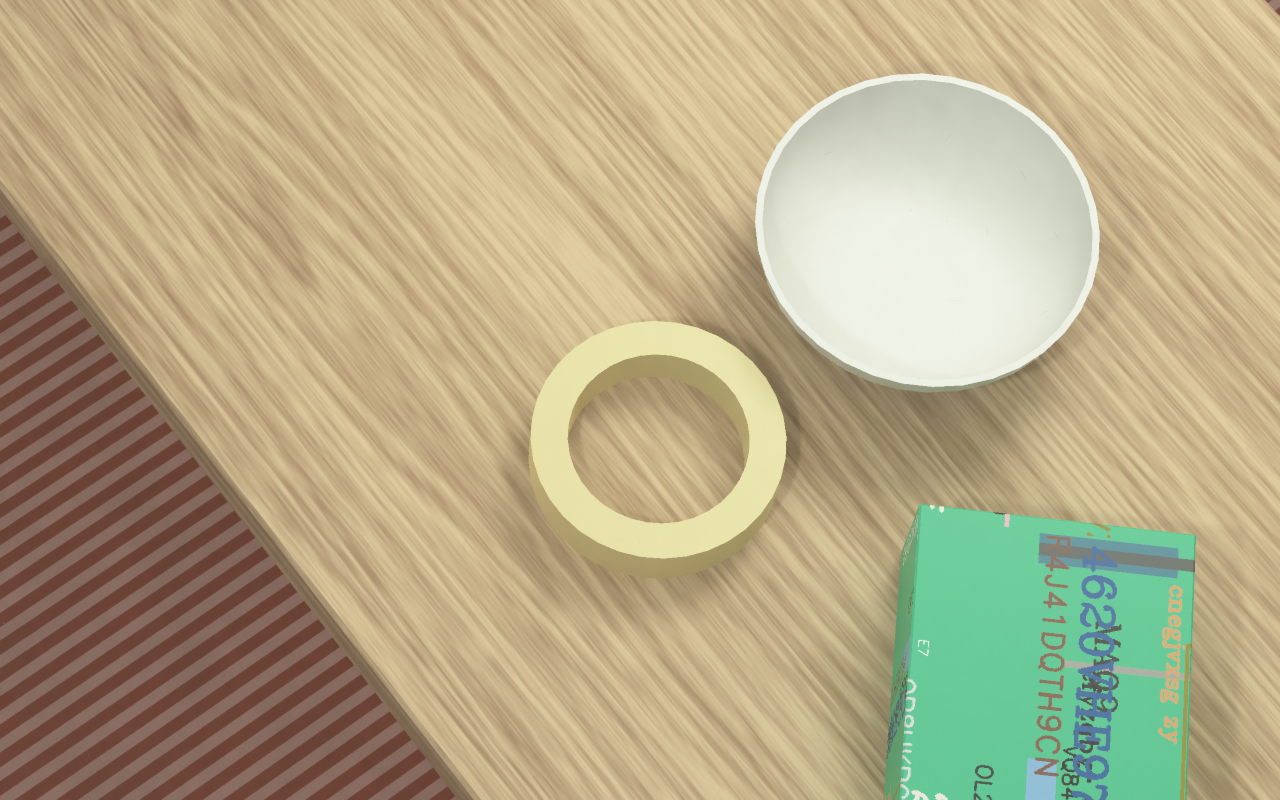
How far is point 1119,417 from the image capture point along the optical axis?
1.56 m

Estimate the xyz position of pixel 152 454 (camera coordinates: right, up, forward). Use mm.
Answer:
(-290, -32, 2170)

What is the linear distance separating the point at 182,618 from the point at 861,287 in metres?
0.69

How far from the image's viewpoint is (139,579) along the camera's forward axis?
213.9 cm

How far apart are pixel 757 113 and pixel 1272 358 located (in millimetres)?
249

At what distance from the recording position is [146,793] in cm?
208.9

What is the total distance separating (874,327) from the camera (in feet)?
5.13

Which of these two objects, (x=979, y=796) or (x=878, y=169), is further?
(x=878, y=169)

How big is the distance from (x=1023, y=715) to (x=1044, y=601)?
0.05m

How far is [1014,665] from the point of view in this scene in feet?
4.76

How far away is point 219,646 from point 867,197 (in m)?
0.68

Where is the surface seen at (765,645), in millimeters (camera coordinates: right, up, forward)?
(52, -102, 1509)

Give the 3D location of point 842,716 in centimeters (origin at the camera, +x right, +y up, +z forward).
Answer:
(8.3, -13.0, 150.0)

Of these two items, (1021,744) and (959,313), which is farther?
(959,313)

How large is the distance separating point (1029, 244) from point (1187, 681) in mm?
223

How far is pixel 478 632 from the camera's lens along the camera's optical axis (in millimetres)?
1503

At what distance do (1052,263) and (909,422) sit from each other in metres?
0.09

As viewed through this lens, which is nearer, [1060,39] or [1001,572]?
[1001,572]

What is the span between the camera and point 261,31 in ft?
5.27

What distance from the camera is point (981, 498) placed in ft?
5.06

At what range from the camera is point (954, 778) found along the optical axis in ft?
4.69
